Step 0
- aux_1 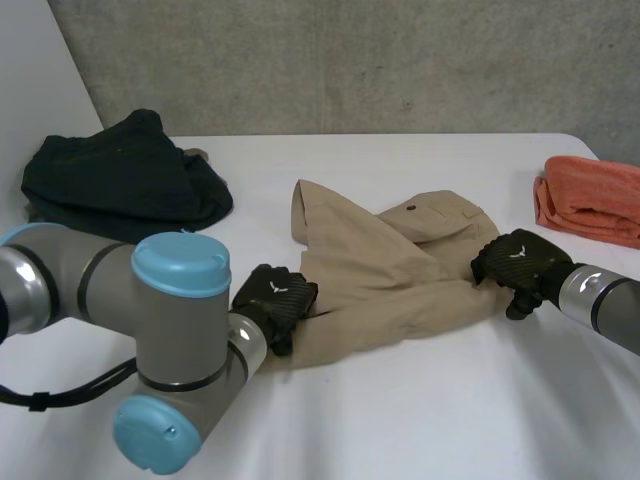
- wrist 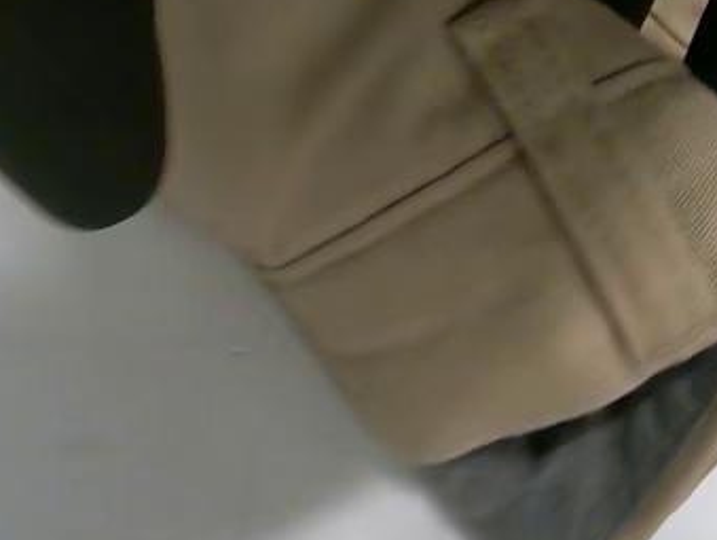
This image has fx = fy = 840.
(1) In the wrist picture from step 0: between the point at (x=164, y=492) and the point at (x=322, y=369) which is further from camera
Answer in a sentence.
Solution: Of the point at (x=164, y=492) and the point at (x=322, y=369), the one sitting further away is the point at (x=322, y=369).
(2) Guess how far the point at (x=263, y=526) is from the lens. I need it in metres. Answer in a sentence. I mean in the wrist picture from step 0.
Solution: Looking through the camera, the point at (x=263, y=526) is about 0.142 meters away.
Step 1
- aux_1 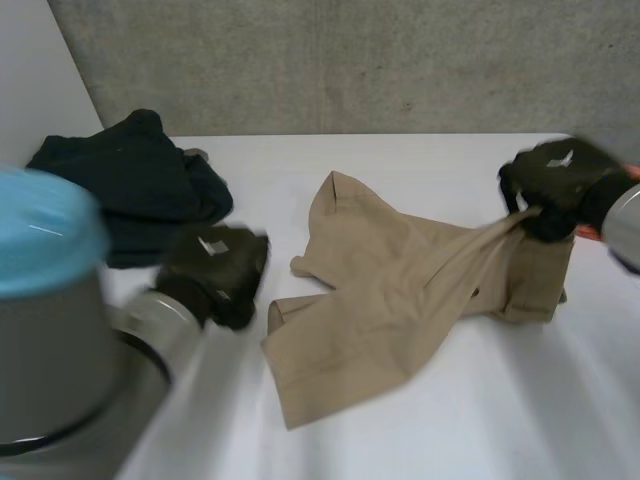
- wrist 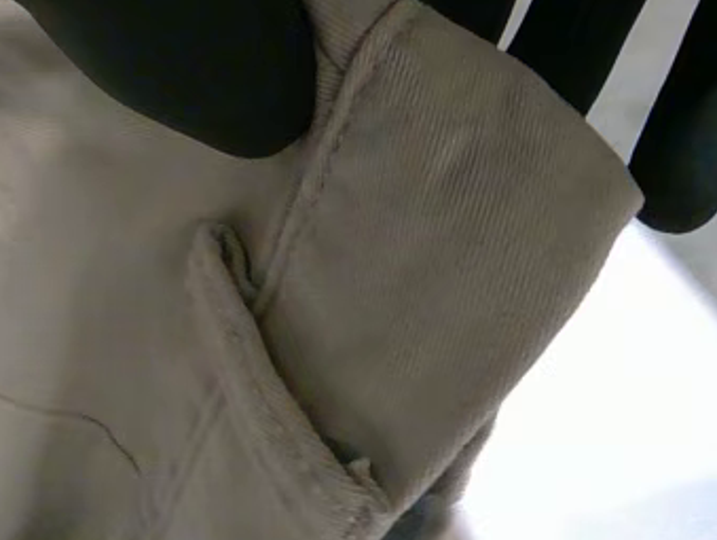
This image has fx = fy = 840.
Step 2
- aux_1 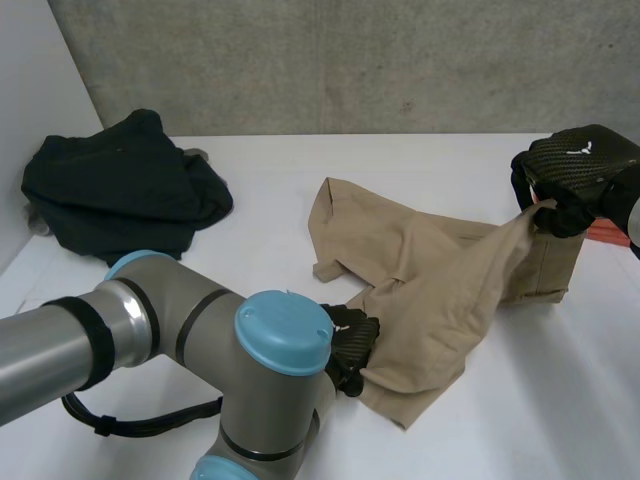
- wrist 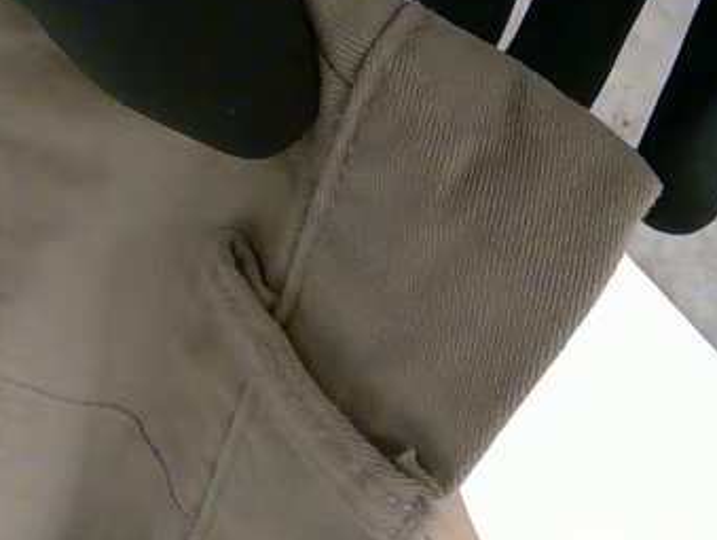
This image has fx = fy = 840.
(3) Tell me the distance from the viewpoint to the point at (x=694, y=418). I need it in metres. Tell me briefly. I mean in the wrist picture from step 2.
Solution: The point at (x=694, y=418) is at a depth of 0.586 meters.
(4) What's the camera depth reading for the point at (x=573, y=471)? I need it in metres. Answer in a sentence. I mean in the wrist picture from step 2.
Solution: The range from the camera to the point at (x=573, y=471) is 0.465 meters.
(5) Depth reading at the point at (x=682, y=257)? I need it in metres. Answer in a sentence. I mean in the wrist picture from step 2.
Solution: The distance between the camera and the point at (x=682, y=257) comes out to 0.684 meters.
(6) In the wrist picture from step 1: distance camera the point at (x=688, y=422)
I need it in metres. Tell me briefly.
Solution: The point at (x=688, y=422) sits 0.519 meters from the camera.
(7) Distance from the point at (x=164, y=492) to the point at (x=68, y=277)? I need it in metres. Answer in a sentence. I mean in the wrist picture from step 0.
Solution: The vector from the point at (x=68, y=277) to the point at (x=164, y=492) has a length of 0.039 meters.
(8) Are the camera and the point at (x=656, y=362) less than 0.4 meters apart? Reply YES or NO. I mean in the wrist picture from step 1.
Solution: NO.
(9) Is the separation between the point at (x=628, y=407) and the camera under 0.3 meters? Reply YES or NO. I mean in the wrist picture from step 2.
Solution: NO.
